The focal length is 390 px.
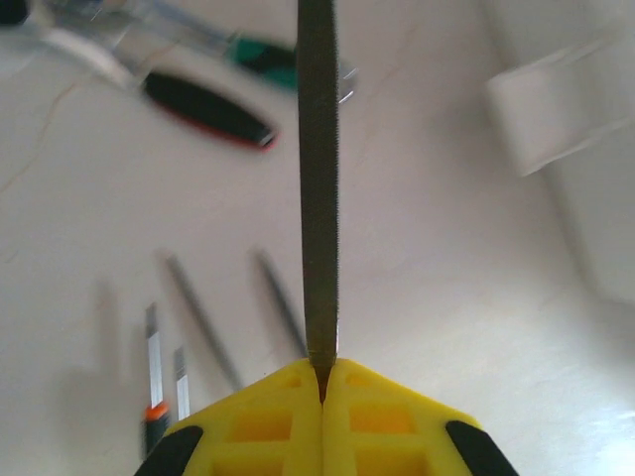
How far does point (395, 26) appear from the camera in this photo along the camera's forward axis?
0.22 metres

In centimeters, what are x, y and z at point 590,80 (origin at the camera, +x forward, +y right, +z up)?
(17.6, 12.4, 7.1)

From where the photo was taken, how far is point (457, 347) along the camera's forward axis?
227mm

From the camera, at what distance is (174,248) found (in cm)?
19.8

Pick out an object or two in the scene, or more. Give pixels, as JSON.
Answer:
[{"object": "thin dark metal blade", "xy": [317, 178]}]

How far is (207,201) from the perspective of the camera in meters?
0.20

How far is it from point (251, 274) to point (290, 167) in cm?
6.0

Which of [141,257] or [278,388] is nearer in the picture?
[278,388]

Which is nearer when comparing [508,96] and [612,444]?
[508,96]

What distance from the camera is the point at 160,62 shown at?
19.5cm

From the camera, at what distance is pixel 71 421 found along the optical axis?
19.0 cm

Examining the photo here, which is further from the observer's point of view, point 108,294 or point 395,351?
point 395,351

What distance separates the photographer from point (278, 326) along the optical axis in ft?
0.68

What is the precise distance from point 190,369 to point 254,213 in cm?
8.7

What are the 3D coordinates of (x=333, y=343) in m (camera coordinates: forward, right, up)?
(0.080, 0.003, -0.022)

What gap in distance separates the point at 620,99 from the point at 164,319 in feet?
0.77

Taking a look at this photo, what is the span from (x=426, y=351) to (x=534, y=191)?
0.382 ft

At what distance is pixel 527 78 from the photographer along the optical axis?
0.606 ft
